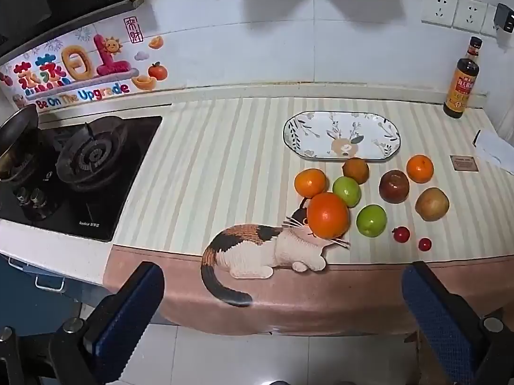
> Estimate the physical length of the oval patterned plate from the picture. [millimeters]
286 millimeters
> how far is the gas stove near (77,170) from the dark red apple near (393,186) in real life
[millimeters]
799 millimeters
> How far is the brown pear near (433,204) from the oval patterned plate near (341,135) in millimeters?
279 millimeters
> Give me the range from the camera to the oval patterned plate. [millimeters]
685 millimeters
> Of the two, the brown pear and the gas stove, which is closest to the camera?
the brown pear
